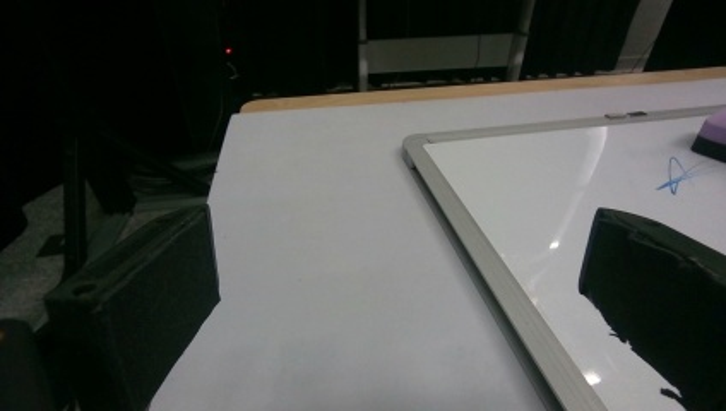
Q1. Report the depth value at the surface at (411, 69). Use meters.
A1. about 1.752 m

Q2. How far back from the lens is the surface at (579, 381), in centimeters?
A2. about 15.6 cm

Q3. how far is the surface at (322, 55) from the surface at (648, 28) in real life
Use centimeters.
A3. about 192.0 cm

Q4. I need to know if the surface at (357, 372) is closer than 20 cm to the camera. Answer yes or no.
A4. yes

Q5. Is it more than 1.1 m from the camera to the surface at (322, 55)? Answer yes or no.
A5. yes

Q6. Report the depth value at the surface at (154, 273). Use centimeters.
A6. about 6.6 cm

